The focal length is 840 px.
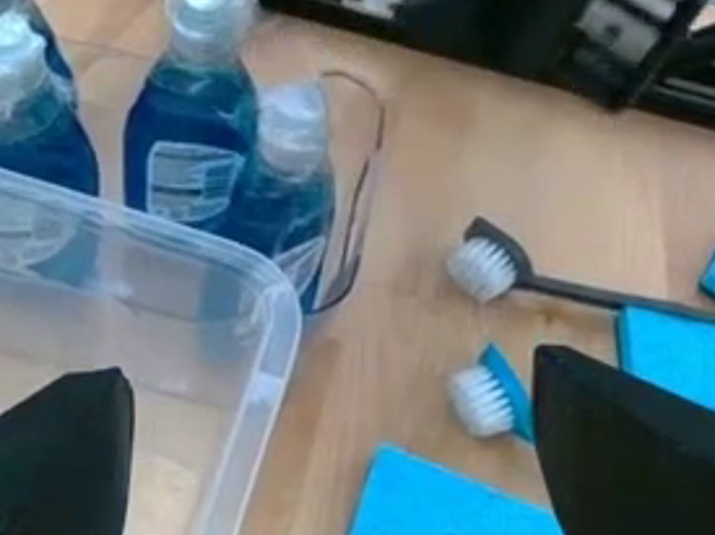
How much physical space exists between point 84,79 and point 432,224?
0.849 ft

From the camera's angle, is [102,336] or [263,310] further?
[102,336]

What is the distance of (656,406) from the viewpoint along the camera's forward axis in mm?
90

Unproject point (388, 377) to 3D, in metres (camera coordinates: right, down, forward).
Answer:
(0.015, 0.060, 0.467)

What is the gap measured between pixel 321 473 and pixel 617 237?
26.6 centimetres

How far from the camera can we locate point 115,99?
0.557 metres

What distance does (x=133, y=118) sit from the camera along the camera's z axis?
1.361 ft

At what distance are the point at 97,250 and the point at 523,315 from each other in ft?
0.903

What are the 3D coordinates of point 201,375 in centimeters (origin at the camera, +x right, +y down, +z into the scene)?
(-7.6, 5.2, 40.5)

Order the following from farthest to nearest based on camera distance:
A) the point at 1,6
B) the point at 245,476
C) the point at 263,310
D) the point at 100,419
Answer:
1. the point at 1,6
2. the point at 263,310
3. the point at 245,476
4. the point at 100,419

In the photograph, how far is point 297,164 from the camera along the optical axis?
0.345 metres

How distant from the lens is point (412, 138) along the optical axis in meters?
0.592

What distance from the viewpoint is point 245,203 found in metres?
0.360

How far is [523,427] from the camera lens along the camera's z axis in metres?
0.444

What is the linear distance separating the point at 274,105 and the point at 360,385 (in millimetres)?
183

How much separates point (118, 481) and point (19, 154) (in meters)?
0.302

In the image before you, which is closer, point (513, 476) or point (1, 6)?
point (1, 6)

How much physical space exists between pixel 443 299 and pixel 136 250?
0.233 metres

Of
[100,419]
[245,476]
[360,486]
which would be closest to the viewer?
[100,419]

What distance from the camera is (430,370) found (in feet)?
1.557

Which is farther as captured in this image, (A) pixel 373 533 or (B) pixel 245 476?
(A) pixel 373 533

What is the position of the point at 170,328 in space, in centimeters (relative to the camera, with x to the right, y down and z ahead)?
(-8.4, 2.7, 36.7)

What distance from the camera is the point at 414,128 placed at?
23.55 inches
